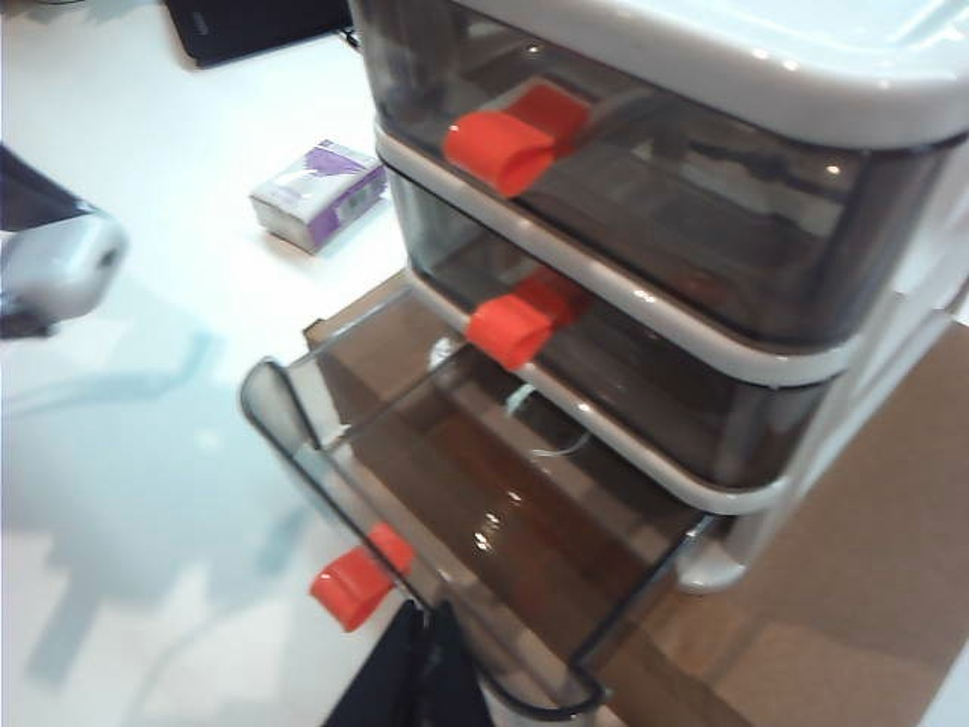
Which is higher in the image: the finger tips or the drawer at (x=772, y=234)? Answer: the drawer at (x=772, y=234)
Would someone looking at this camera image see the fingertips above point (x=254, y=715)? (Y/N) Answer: Y
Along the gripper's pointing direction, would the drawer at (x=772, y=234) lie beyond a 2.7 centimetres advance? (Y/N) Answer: Y
